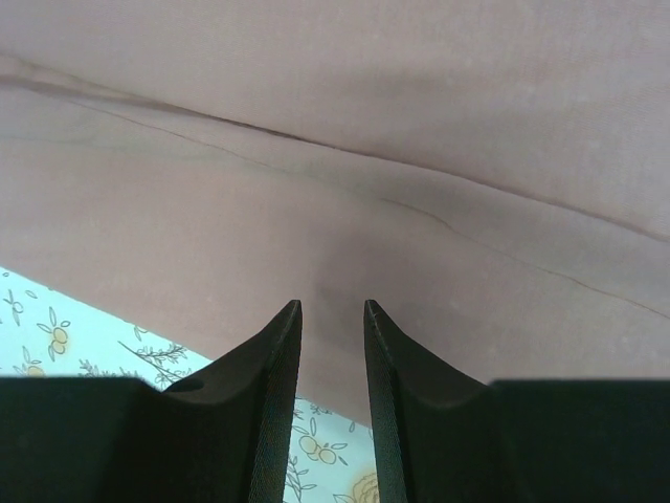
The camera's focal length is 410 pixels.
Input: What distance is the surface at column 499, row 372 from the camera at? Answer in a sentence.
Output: Seen from the camera, the surface at column 499, row 372 lies at a depth of 16.0cm.
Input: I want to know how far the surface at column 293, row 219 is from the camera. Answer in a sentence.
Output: The depth at the surface at column 293, row 219 is 17.0cm.
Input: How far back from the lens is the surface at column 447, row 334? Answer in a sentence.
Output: The surface at column 447, row 334 has a depth from the camera of 16.2cm.
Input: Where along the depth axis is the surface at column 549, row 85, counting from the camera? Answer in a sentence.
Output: The surface at column 549, row 85 is at a depth of 13.4cm.
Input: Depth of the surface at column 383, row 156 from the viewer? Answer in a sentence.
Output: The surface at column 383, row 156 is at a depth of 15.5cm.
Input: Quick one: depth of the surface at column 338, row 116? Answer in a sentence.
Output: Relative to the camera, the surface at column 338, row 116 sits at a depth of 15.5cm.
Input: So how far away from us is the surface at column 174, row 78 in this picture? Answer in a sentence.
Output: Relative to the camera, the surface at column 174, row 78 sits at a depth of 16.7cm.
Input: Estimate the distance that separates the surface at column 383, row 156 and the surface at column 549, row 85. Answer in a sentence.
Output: The straight-line distance between the surface at column 383, row 156 and the surface at column 549, row 85 is 5.9cm.
